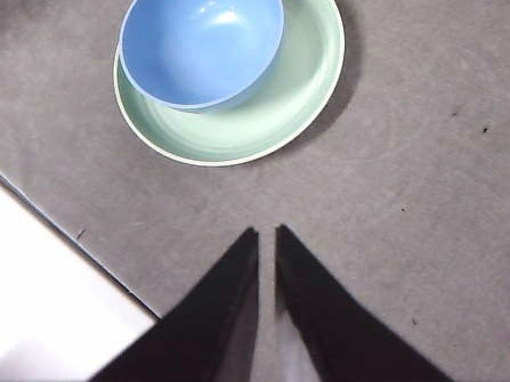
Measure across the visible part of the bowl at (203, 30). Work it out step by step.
Actual span ≈ 13.3 cm
Edges: (121, 34), (282, 34)
Apparent span = 282 - 121 = 161 px
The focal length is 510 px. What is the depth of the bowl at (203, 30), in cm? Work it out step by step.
Depth = focal length · actual span / apparent span = 510 · 13.3 / 161 = 42.1 cm
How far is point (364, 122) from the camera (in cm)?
40.8
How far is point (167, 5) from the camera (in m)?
0.445
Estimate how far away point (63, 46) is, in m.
0.507
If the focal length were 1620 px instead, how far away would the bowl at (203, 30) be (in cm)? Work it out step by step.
Depth = focal length · actual span / apparent span = 1620 · 13.3 / 161 = 133.8 cm
